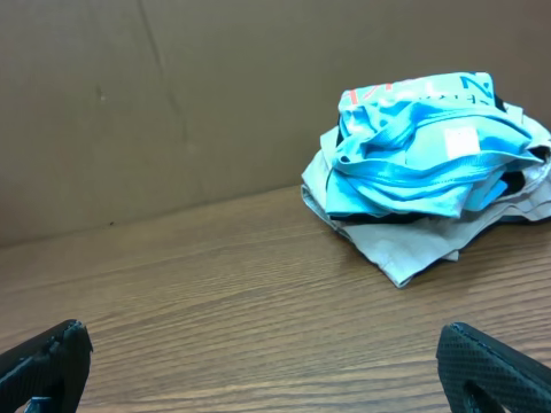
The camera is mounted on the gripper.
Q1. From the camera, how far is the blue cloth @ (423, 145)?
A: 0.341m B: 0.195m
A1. A

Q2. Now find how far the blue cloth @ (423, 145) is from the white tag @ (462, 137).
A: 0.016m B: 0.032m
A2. B

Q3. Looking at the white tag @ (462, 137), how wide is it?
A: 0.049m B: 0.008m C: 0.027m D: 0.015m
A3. C

